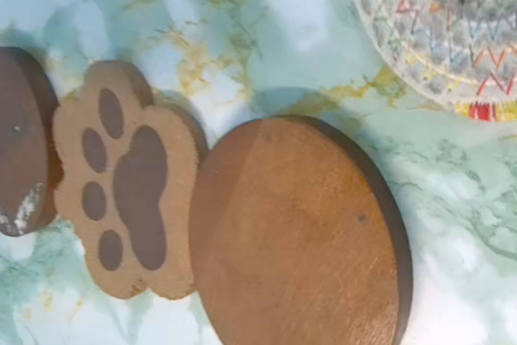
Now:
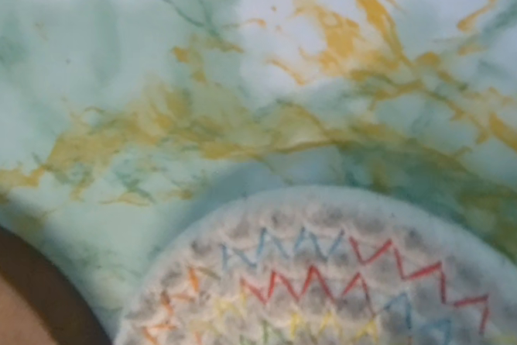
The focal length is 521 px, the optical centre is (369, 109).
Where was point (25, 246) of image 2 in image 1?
[348, 136]
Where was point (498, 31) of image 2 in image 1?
out of view
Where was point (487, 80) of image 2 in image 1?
out of view
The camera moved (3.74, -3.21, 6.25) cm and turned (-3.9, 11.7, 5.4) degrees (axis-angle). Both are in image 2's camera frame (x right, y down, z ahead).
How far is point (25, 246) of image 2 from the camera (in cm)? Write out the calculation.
Match in image 1: (348, 136)
Lens distortion: small, but non-square pixels can throw off triangulation
Estimated depth ≈ 12.6 cm
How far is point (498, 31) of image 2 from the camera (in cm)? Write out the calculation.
Match in image 1: out of view, so can't triangulate
Estimated depth ≈ 8.4 cm
